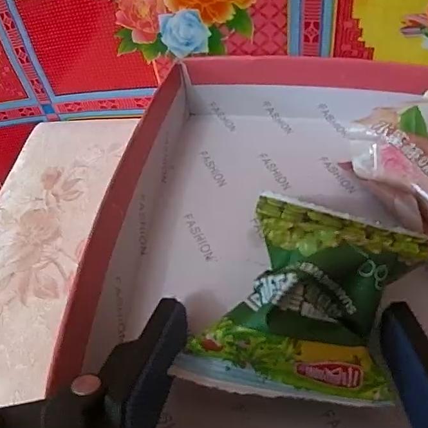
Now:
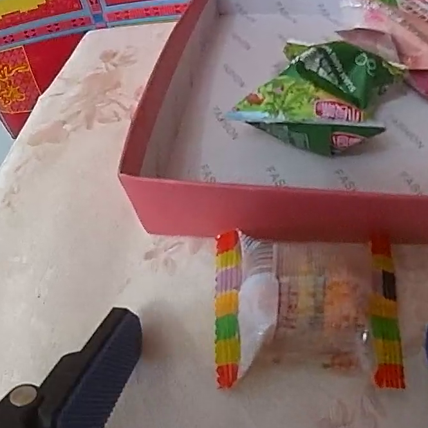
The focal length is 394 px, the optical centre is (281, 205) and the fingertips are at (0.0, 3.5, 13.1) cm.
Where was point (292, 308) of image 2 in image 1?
out of view
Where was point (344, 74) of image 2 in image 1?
[340, 291]
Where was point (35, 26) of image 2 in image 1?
out of view
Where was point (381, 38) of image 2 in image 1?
[402, 195]
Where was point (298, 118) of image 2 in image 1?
[273, 374]
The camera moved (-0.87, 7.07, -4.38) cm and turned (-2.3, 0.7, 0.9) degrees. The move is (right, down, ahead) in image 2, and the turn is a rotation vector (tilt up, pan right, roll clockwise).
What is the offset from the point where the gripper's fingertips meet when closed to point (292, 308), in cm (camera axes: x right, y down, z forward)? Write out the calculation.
Match in image 1: out of view, so can't triangulate
Estimated depth: about 10.1 cm
Right of the camera = (x - centre x) * depth / focal length = (292 - 281) * 10.1 / 394 = 0.3 cm
Down from the camera = (y - centre y) * depth / focal length = (308 - 205) * 10.1 / 394 = 2.6 cm
Offset = (right, down, depth) - fingertips = (0.3, 2.6, 10.1) - (0.0, 3.5, 13.1) = (0.3, -0.9, -3.0) cm
Between the fingers? maybe
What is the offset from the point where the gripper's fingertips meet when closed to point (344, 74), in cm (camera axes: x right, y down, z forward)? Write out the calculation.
Match in image 1: (340, 291)
Lens distortion: small
With the camera's turn undone = (340, 291) rotated by (2.3, -0.7, -0.9) degrees = (336, 274)
Disparity in y = 274 - 74 = 200 px
Pixels from centre = 274 - 205 = 69 px
Depth = (focal length * move down - pixels from centre * move ahead) / disparity = (394 * 7.07 - 69 * (-4.38)) / 200 = (2785.58 - (-302.22)) / 200 = 3087.8 / 200 = 15.4 cm
Right of the camera: about 2.6 cm
Down from the camera: about -5.3 cm
Offset = (right, down, depth) - fingertips = (2.6, -5.3, 15.4) - (0.0, 3.5, 13.1) = (2.6, -8.8, 2.3) cm
Between the fingers? no
